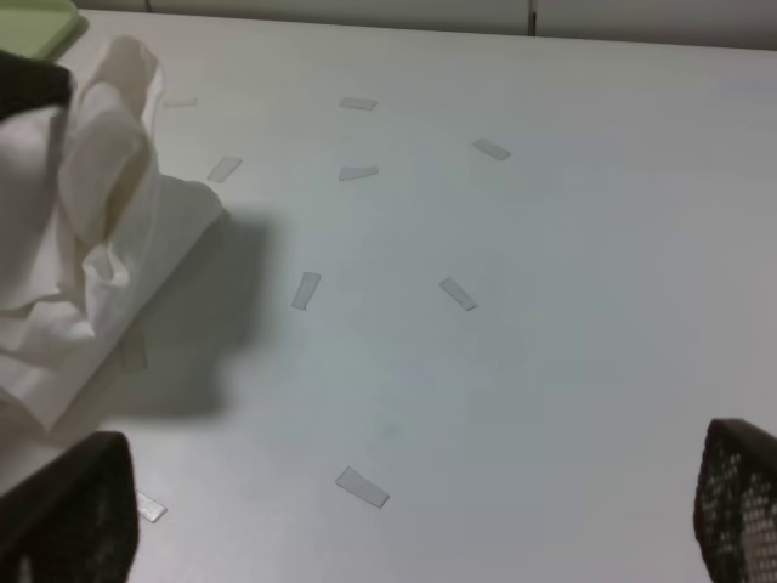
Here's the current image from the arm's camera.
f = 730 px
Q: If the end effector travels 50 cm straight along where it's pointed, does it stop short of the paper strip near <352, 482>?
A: no
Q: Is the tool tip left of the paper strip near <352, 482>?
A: no
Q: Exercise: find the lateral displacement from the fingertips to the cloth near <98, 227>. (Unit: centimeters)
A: left by 16.0 cm
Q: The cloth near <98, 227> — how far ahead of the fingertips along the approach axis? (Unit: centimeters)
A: 28.7 cm
